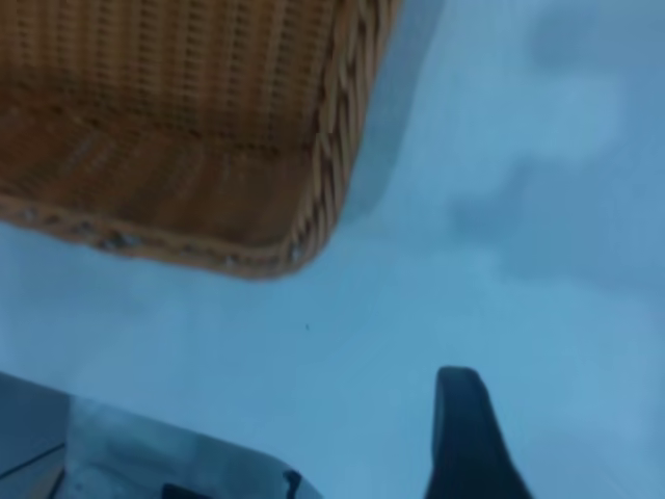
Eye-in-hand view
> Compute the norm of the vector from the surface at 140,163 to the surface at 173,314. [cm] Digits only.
10
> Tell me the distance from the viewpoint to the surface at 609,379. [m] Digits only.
0.31
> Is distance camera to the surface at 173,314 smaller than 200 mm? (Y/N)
N
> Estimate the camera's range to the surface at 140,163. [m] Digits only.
0.30
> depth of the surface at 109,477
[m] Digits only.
0.76
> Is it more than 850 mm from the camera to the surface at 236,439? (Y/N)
N
